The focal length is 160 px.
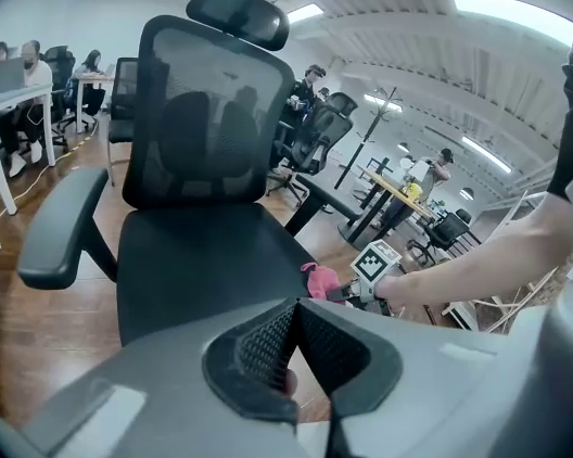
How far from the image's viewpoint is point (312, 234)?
1.562 meters

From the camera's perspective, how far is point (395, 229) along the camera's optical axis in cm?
282.3

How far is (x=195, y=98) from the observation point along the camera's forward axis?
0.335 meters

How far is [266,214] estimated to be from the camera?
1.952ft

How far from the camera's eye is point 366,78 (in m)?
2.825

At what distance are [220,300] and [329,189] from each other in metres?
0.387

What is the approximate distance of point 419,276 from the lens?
0.242 metres

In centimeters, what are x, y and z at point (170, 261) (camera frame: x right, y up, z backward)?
(-26.0, -7.3, -32.5)

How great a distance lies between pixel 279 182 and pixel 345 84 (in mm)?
3873

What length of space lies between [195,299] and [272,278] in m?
0.180

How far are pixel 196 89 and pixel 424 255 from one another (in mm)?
3460

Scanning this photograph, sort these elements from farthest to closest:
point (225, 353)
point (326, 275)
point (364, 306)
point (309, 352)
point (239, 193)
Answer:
point (239, 193) > point (326, 275) > point (364, 306) > point (309, 352) > point (225, 353)

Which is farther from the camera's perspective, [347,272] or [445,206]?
[445,206]

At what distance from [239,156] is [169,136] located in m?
0.214

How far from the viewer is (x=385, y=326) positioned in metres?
0.066

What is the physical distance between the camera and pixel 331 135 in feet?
4.639

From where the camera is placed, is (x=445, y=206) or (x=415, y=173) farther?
(x=445, y=206)

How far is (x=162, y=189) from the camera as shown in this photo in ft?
1.310

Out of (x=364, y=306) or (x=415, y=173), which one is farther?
(x=415, y=173)

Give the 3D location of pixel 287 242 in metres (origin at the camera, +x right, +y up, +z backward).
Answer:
(0.002, -0.043, -0.510)

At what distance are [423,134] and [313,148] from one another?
4.292 metres

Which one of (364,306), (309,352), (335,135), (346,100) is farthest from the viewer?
(335,135)

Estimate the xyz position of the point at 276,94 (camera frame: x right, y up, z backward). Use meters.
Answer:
(-0.038, 0.450, -0.456)
